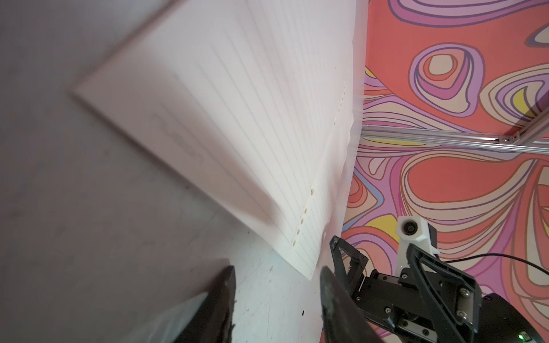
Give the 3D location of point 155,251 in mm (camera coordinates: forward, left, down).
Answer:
(58, 36, 23)

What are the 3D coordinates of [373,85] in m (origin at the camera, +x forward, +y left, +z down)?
(0.598, -0.303, -0.243)

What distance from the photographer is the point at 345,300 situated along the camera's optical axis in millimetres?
71

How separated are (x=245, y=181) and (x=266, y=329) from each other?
130 millimetres

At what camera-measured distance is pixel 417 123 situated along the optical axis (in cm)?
67.2

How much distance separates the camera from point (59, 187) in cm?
3.8

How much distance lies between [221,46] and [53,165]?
5.0 centimetres

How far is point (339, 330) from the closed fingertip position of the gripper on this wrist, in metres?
0.036

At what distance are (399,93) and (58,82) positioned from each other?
73.3 centimetres

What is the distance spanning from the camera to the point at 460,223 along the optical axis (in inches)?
22.27

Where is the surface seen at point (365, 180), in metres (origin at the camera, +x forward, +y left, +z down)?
(0.709, -0.330, 0.039)

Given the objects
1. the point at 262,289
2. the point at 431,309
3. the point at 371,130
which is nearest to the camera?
the point at 262,289

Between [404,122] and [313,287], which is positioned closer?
[313,287]

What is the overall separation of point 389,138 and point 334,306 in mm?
806

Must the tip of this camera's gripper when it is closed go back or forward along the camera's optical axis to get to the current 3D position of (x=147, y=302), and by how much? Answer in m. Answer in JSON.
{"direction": "back", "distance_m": 0.037}

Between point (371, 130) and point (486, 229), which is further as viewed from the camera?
point (371, 130)

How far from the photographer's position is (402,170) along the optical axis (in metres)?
0.682

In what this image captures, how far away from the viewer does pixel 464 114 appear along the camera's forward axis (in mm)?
586

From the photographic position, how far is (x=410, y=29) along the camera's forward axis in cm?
44.1

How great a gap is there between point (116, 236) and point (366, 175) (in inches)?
30.14

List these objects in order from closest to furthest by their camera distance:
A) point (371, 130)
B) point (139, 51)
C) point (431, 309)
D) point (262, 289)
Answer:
point (139, 51), point (262, 289), point (431, 309), point (371, 130)

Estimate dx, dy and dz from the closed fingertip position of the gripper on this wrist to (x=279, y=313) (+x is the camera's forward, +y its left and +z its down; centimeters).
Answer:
(7.8, -0.3, 7.2)

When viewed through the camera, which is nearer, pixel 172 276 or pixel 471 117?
pixel 172 276

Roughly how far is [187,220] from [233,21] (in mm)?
64

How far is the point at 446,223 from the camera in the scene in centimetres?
57.8

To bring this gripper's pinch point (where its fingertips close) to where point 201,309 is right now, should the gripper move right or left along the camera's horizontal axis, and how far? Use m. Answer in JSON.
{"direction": "left", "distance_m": 0.026}

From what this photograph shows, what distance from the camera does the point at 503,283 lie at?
488 millimetres
